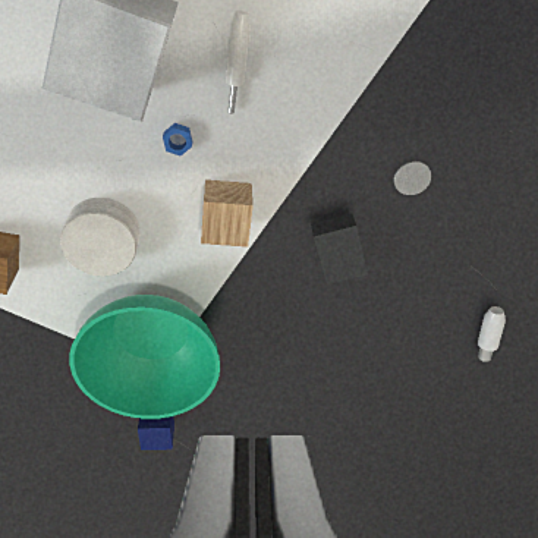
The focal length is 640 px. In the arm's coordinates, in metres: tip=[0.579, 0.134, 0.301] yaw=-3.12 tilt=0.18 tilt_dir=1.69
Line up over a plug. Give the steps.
Plug: at (238, 56)
Spot straight below the gripper: (236, 31)
Offset right in the image ≈ 0.001 m
Offset up in the image ≈ -0.014 m
Image right, in the arm's axes = (cos(yaw), sin(yaw)) = (cos(-3.12), sin(-3.12)) = (-1.000, -0.022)
Image up, in the arm's axes = (-sin(yaw), cos(yaw)) = (0.022, -1.000)
Move = offset right · image right + offset up · image up = 0.001 · (-1.000, -0.022) + (-0.014) · (0.022, -1.000) = (-0.001, 0.014) m
Goal = tip + move = (0.579, 0.134) + (-0.001, 0.014) = (0.578, 0.148) m
Distance to move = √((-0.001)² + 0.014²) = 0.014 m
Lined up before moving (within 0.02 m)? 0.014 < 0.02, so yes
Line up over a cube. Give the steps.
Cube: at (107, 44)
Spot straight below the gripper: (236, 31)
Offset right in the image ≈ -0.063 m
Offset up in the image ≈ 0.004 m
Image right, in the arm's axes = (cos(yaw), sin(yaw)) = (cos(-3.12), sin(-3.12)) = (-1.000, -0.022)
Image up, in the arm's axes = (-sin(yaw), cos(yaw)) = (0.022, -1.000)
Move = offset right · image right + offset up · image up = -0.063 · (-1.000, -0.022) + 0.004 · (0.022, -1.000) = (0.063, -0.003) m
Goal = tip + move = (0.579, 0.134) + (0.063, -0.003) = (0.642, 0.131) m
Distance to move = √(0.063² + (-0.003)²) = 0.063 m
Lined up before moving (within 0.02 m)? 0.063 ≥ 0.02, so no
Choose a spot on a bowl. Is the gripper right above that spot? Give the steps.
Bowl: at (145, 358)
Spot straight below the gripper: (236, 31)
Offset right in the image ≈ -0.071 m
Offset up in the image ≈ -0.241 m
Image right, in the arm's axes = (cos(yaw), sin(yaw)) = (cos(-3.12), sin(-3.12)) = (-1.000, -0.022)
Image up, in the arm's axes = (-sin(yaw), cos(yaw)) = (0.022, -1.000)
Move = offset right · image right + offset up · image up = -0.071 · (-1.000, -0.022) + (-0.241) · (0.022, -1.000) = (0.066, 0.243) m
Goal = tip + move = (0.579, 0.134) + (0.066, 0.243) = (0.645, 0.377) m
Distance to move = √(0.066² + 0.243²) = 0.252 m
Lined up (within 0.02 m)? 0.252 ≥ 0.02, so no
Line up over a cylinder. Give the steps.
Cylinder: at (100, 236)
Spot straight below the gripper: (236, 31)
Offset right in the image ≈ -0.088 m
Offset up in the image ≈ -0.122 m
Image right, in the arm's axes = (cos(yaw), sin(yaw)) = (cos(-3.12), sin(-3.12)) = (-1.000, -0.022)
Image up, in the arm's axes = (-sin(yaw), cos(yaw)) = (0.022, -1.000)
Move = offset right · image right + offset up · image up = -0.088 · (-1.000, -0.022) + (-0.122) · (0.022, -1.000) = (0.085, 0.124) m
Goal = tip + move = (0.579, 0.134) + (0.085, 0.124) = (0.664, 0.258) m
Distance to move = √(0.085² + 0.124²) = 0.150 m
Lined up before moving (within 0.02 m)? 0.150 ≥ 0.02, so no
